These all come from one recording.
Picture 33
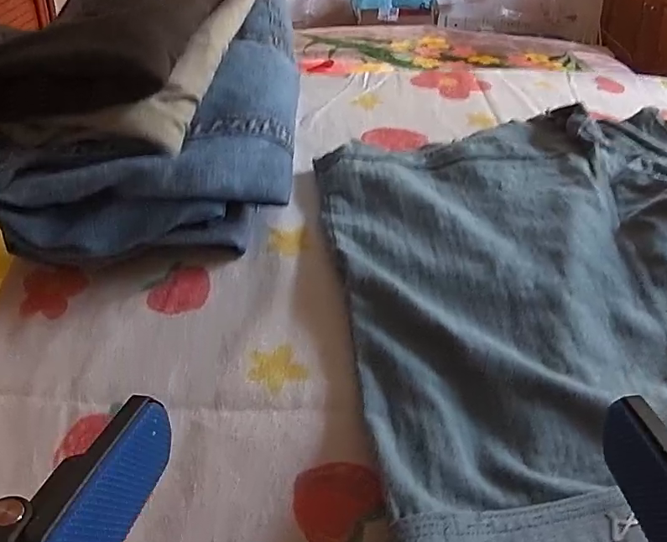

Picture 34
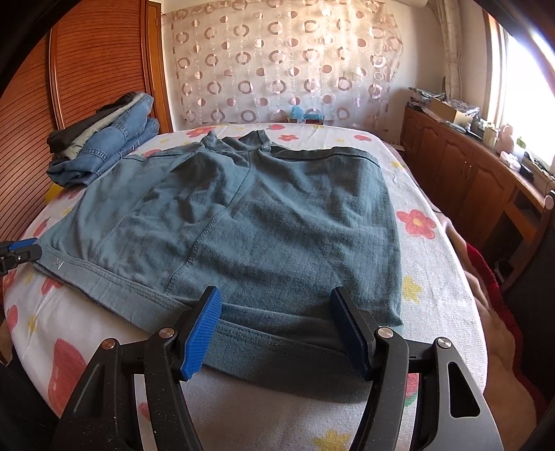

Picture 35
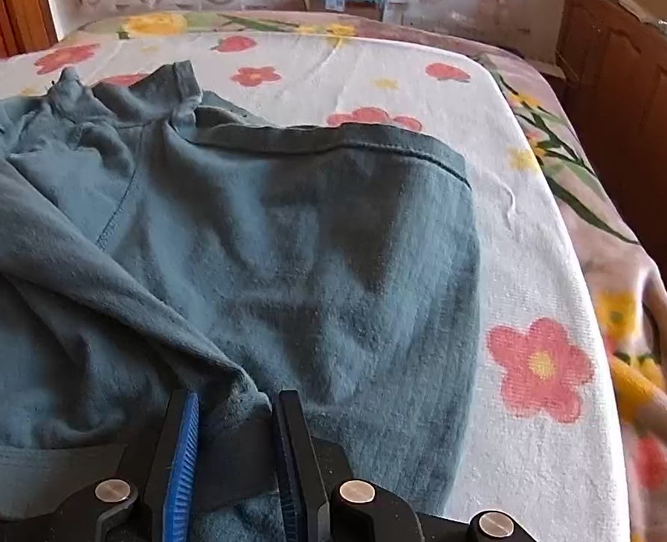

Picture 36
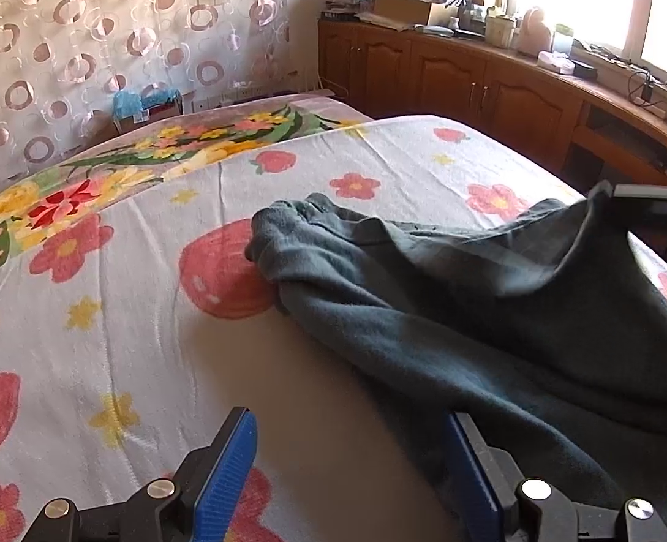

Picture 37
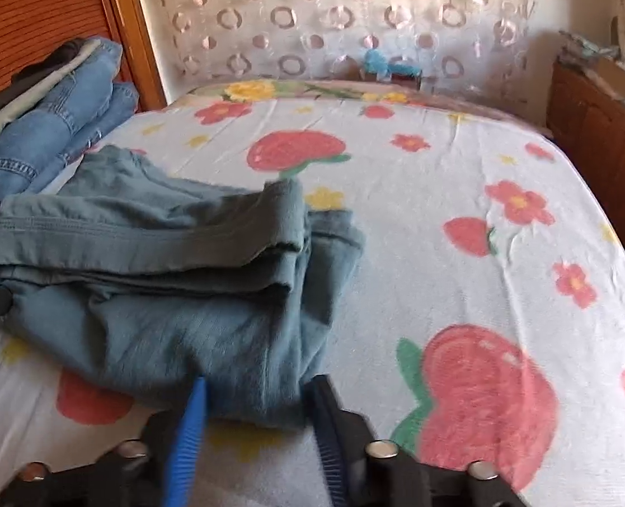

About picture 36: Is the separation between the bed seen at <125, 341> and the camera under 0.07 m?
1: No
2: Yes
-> 1
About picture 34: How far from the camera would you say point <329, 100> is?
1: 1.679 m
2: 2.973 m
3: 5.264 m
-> 1
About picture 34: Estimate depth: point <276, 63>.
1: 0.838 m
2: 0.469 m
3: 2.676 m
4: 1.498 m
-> 4
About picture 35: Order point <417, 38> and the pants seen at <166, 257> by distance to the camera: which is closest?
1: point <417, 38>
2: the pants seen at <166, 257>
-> 2
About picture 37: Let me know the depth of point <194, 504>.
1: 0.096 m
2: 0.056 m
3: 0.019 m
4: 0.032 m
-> 1
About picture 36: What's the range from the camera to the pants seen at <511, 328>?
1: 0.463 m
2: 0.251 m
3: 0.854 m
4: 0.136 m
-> 4
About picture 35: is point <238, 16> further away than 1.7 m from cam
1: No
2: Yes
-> 1
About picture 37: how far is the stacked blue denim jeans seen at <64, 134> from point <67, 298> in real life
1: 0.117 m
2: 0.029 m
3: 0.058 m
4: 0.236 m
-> 4
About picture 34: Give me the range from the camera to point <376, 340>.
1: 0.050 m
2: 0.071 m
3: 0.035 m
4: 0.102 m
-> 2
